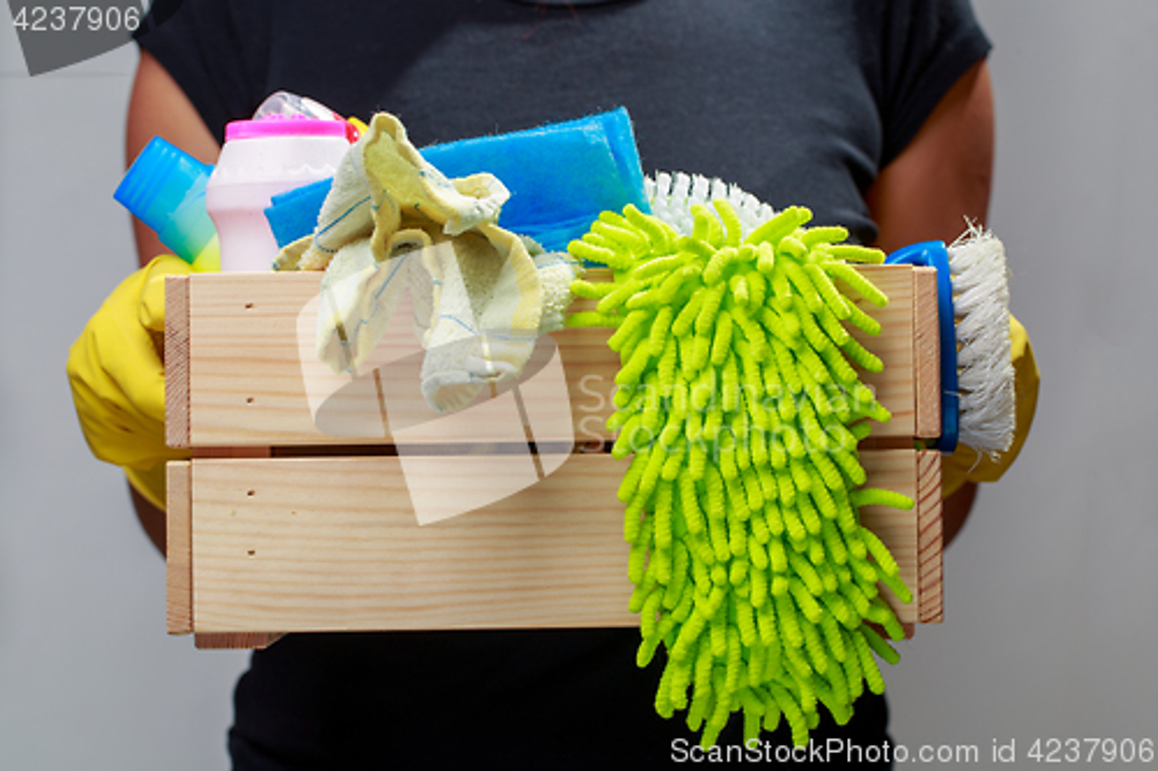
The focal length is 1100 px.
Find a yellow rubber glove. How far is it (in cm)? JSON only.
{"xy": [128, 378], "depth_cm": 57.4}
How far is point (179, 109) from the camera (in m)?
0.785
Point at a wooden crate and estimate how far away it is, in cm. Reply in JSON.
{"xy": [360, 503], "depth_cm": 51.2}
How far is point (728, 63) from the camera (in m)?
0.752
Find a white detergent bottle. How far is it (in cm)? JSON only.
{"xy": [265, 177], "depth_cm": 52.5}
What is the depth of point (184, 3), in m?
0.789
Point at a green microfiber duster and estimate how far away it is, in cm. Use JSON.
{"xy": [744, 454], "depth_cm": 46.7}
